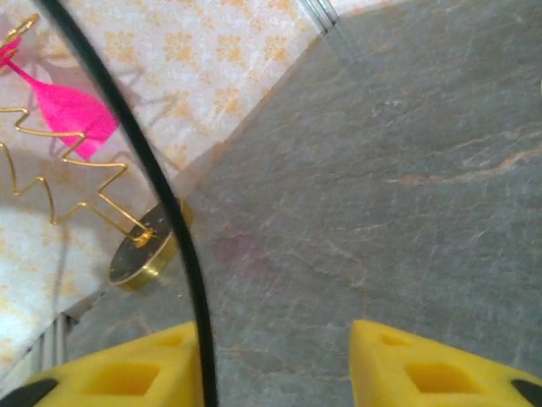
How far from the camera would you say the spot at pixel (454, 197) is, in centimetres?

Around 28.4 centimetres

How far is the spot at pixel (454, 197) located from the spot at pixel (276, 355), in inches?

Around 7.2 inches

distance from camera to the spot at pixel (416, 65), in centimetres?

Around 43.1 centimetres

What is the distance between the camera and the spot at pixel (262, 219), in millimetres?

Around 436 millimetres

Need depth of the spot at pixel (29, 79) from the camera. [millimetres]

Around 535 millimetres

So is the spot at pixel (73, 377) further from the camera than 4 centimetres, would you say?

Yes

